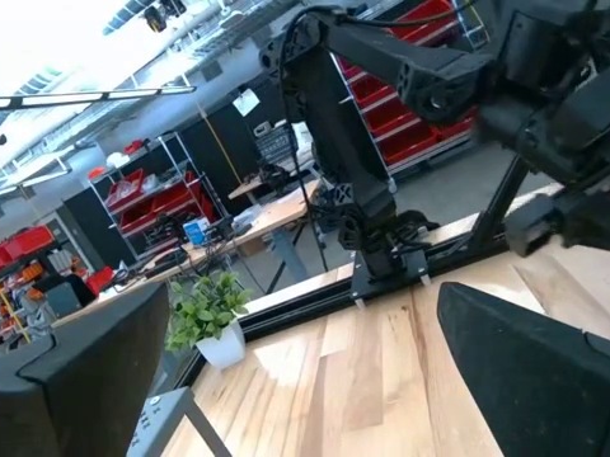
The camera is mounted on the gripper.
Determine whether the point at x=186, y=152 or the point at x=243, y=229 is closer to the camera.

The point at x=243, y=229 is in front.

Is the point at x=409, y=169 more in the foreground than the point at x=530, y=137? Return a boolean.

False

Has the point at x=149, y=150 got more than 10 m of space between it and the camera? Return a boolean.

False

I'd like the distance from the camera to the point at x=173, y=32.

I'd say 4.39 m.

